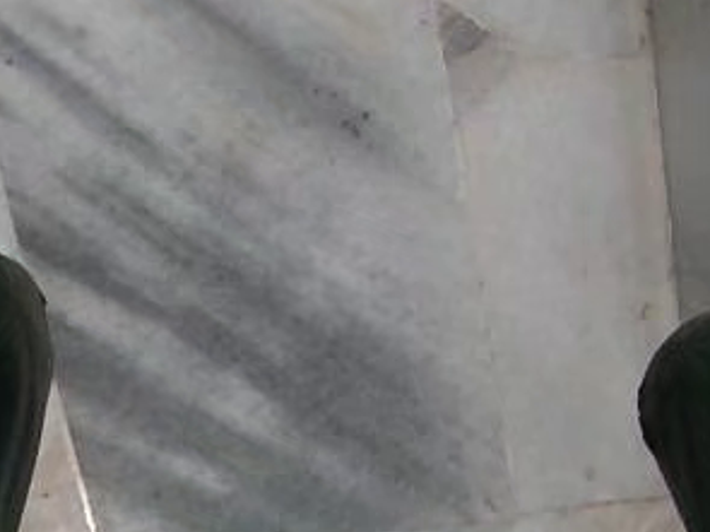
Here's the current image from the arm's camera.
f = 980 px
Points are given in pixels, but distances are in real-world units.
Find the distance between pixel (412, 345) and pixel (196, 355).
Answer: 6.2 inches
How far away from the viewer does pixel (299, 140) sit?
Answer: 26.0 inches
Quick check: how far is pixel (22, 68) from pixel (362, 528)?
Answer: 15.5 inches
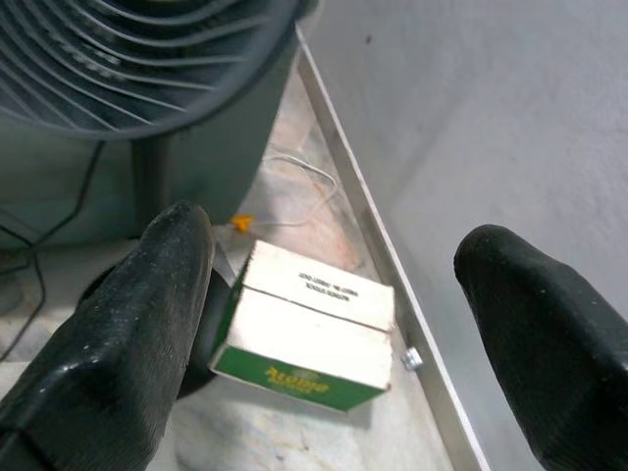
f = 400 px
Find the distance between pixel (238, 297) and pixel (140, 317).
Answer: 24.3 inches
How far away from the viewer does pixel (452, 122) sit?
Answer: 29.2 inches
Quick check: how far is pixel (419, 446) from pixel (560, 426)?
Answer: 33.5 inches
